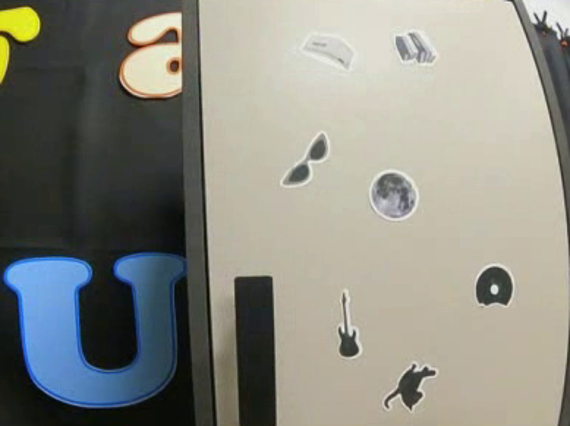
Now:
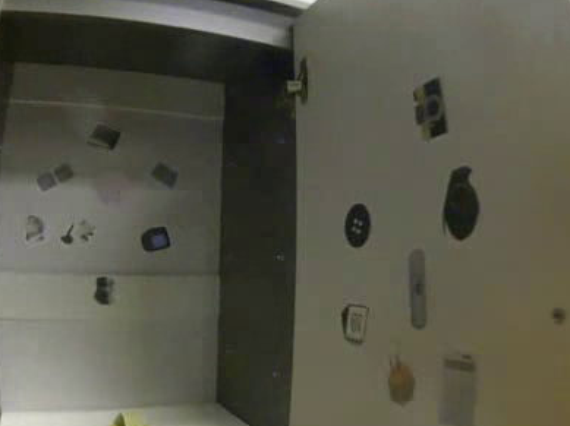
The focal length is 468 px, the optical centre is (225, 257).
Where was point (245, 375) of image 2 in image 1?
hidden
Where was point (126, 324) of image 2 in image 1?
hidden
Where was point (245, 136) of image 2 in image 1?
hidden
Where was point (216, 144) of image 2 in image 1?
hidden
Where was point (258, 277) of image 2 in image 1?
hidden
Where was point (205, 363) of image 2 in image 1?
hidden
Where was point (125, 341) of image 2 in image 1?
hidden
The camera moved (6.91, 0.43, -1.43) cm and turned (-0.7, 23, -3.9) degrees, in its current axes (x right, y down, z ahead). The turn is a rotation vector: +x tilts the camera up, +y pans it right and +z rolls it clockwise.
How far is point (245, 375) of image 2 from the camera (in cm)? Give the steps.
Same point in image 1: hidden, so can't triangulate
Depth ≈ 69.7 cm
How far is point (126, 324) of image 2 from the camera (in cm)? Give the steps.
Same point in image 1: hidden, so can't triangulate
Depth ≈ 76.8 cm
